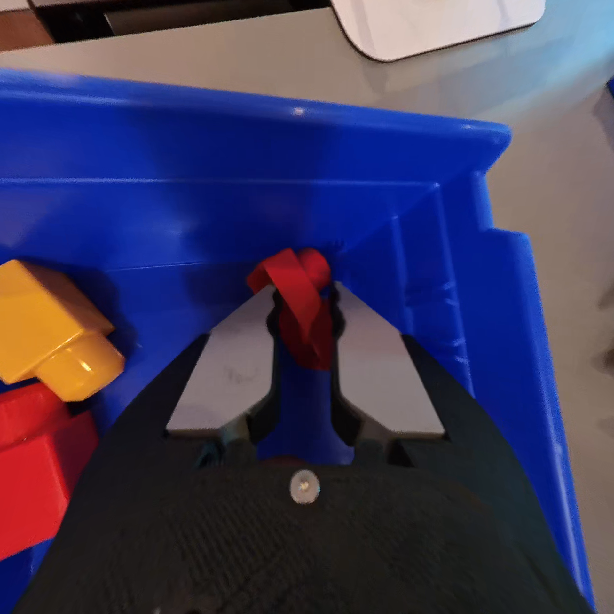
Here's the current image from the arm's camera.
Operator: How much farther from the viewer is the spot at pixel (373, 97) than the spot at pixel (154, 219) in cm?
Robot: 9.2 cm, approximately.
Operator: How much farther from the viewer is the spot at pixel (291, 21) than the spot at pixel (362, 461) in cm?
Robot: 11.9 cm, approximately.
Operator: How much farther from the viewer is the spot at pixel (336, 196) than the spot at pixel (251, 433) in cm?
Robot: 3.1 cm, approximately.
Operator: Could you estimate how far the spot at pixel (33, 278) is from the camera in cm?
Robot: Close to 10.3 cm.
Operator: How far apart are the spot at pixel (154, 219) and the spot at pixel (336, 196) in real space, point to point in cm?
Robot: Best guess: 7.1 cm.
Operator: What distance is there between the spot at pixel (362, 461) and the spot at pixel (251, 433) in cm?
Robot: Roughly 3.1 cm.
